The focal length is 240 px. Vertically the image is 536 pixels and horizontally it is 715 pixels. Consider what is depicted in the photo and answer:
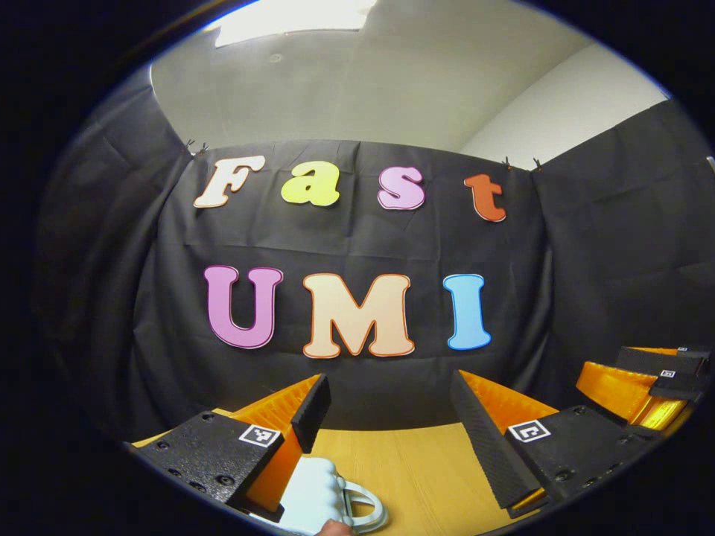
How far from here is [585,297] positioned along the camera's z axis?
1.924 ft

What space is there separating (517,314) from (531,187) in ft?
2.602

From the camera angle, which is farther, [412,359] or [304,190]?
[304,190]

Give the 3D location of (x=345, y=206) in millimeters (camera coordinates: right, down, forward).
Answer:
(-46, -254, 843)

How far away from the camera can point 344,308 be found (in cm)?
73.9

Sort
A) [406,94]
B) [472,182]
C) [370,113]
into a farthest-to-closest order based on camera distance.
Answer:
[370,113] > [406,94] > [472,182]

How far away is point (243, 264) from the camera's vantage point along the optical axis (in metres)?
0.773

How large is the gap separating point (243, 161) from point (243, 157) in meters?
0.031

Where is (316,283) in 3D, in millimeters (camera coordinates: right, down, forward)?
(-134, 55, 760)

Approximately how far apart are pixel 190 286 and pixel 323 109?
2.262 meters

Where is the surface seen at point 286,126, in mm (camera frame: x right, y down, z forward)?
(-856, -1788, 2148)

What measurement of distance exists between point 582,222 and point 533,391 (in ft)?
2.761

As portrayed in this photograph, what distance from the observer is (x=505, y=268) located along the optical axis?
0.807 m

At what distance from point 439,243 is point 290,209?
56.4cm

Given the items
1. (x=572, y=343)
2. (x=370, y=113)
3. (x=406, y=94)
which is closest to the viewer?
(x=572, y=343)

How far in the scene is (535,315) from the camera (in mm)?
747

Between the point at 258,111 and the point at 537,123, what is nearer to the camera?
the point at 537,123

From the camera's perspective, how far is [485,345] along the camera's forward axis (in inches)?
27.70

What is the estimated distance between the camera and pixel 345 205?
84.5cm

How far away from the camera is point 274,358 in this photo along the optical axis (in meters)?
0.689

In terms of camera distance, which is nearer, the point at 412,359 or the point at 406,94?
the point at 412,359

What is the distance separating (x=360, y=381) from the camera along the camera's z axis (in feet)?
2.202

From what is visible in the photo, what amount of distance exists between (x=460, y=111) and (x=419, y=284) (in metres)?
2.182
